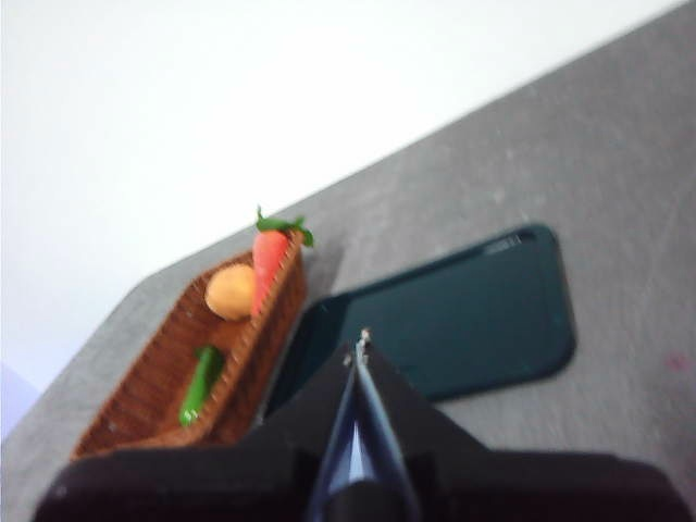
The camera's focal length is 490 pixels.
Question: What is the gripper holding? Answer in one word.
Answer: Nothing

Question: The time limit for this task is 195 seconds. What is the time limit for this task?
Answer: 195 seconds

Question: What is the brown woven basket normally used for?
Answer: It is used for holding or carrying things such as fruit and vegetables.

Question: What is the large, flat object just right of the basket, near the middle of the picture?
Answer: It is a dark green tray with rounded corners.

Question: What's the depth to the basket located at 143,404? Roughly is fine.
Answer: 21 inches

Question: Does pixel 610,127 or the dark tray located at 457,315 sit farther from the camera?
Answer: pixel 610,127

